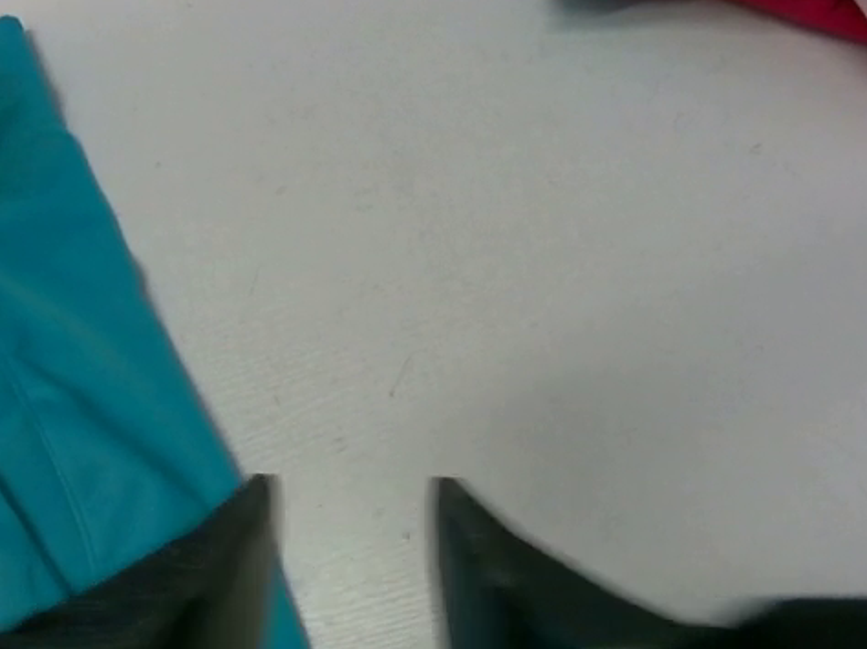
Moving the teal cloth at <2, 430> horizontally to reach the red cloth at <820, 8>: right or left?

Right

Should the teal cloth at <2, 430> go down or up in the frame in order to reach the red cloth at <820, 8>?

Up

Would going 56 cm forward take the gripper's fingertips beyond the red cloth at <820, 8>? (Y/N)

Y

